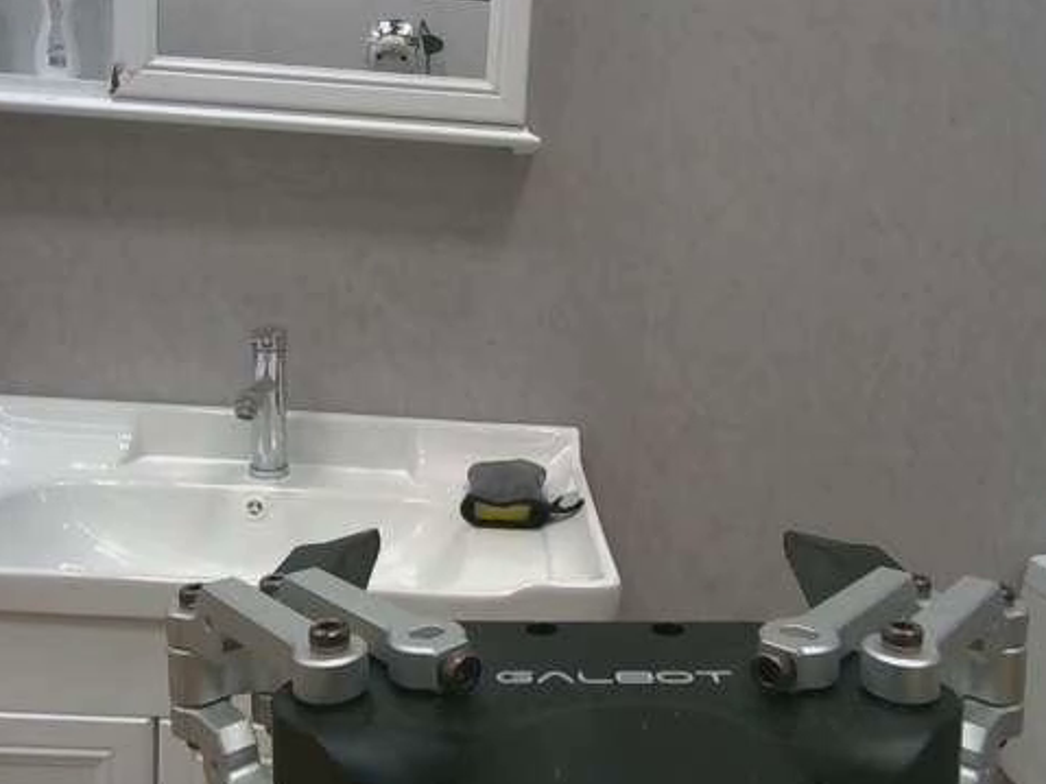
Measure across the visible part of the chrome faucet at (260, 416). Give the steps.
True size: about 19.5 cm
Edge pixels: (259, 330), (261, 479)
Apparent size = sqrt((261 - 259)^2 + (479 - 330)^2) = 149 px
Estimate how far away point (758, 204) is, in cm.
116.1
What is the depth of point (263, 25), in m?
1.022
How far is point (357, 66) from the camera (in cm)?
104.0
